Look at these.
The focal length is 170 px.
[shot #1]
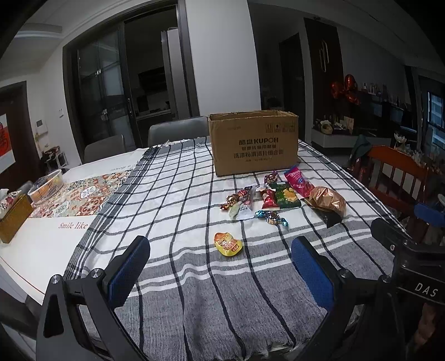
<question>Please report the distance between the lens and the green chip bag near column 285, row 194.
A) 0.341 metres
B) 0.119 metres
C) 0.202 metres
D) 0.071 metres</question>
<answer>A</answer>
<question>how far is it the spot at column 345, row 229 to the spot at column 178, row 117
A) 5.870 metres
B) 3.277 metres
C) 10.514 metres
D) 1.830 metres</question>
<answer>D</answer>
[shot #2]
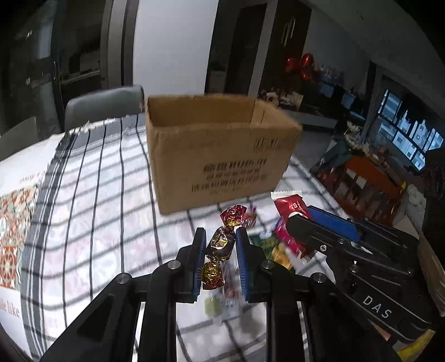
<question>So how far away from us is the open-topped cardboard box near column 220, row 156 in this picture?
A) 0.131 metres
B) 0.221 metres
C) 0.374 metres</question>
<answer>B</answer>
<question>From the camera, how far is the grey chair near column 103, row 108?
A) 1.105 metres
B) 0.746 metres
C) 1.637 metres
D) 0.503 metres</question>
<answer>D</answer>
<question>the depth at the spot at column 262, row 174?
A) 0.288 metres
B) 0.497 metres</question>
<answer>A</answer>
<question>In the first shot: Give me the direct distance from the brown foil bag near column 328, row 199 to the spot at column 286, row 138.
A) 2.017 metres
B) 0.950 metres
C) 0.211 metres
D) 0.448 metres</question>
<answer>C</answer>
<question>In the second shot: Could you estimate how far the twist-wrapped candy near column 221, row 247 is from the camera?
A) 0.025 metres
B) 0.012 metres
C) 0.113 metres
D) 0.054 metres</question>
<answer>C</answer>
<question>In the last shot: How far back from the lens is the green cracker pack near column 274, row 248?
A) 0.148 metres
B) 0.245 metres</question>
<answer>B</answer>
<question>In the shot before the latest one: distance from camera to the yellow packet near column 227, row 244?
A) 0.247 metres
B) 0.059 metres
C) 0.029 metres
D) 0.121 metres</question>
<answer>A</answer>
